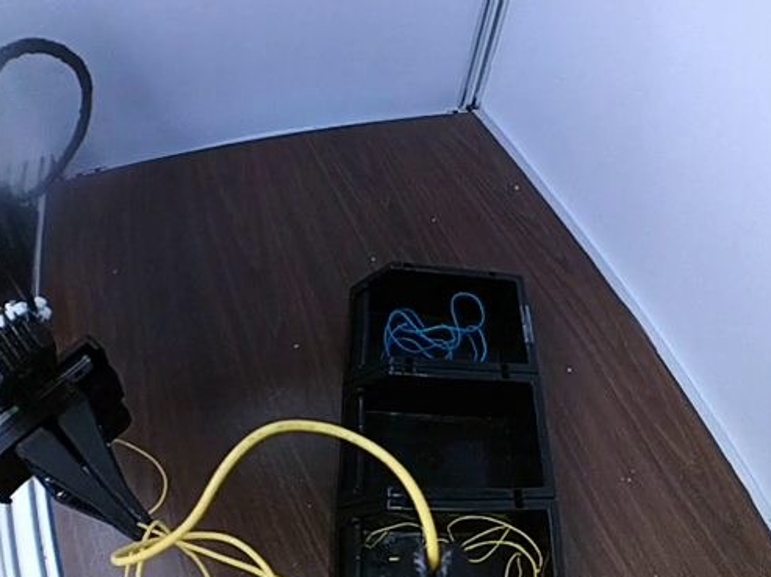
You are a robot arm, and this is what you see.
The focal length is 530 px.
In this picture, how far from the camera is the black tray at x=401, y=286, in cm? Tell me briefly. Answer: The camera is separated from the black tray at x=401, y=286 by 55.7cm.
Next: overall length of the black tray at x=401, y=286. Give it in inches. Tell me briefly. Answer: The actual length of the black tray at x=401, y=286 is close to 7.2in.
